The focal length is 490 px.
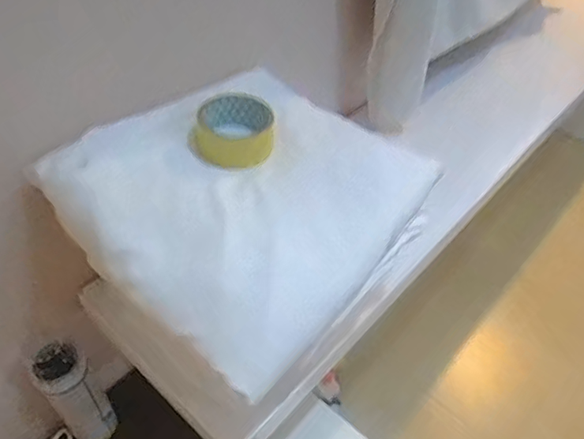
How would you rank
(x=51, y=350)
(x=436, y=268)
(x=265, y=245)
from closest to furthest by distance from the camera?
1. (x=265, y=245)
2. (x=51, y=350)
3. (x=436, y=268)

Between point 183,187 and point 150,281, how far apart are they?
0.103m

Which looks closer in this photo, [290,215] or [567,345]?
[290,215]

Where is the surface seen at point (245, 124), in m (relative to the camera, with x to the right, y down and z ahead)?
(-0.058, -0.117, 0.597)

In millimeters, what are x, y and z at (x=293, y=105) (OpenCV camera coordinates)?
(2, -149, 635)

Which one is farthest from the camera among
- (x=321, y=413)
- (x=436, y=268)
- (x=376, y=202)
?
(x=436, y=268)

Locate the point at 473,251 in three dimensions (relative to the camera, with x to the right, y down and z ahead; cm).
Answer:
(52.3, 9.2, 140.5)

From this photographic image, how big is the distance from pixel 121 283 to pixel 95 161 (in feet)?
0.437

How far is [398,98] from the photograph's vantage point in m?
0.928

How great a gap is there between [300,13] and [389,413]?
1164 mm

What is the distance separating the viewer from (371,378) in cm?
146.3

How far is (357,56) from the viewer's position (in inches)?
34.03

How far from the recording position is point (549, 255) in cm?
153.2

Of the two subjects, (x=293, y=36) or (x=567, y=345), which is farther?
(x=567, y=345)

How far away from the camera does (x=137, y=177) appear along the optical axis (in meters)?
0.495

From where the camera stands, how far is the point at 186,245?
0.458m

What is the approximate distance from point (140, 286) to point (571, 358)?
5.320 feet

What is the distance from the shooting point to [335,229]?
50.7 cm

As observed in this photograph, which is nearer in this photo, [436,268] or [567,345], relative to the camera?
[436,268]

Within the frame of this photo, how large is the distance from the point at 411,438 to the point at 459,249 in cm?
58.5

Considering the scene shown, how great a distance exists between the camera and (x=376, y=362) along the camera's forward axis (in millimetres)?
1443

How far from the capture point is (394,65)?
0.874 m

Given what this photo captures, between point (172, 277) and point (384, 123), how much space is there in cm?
63.6
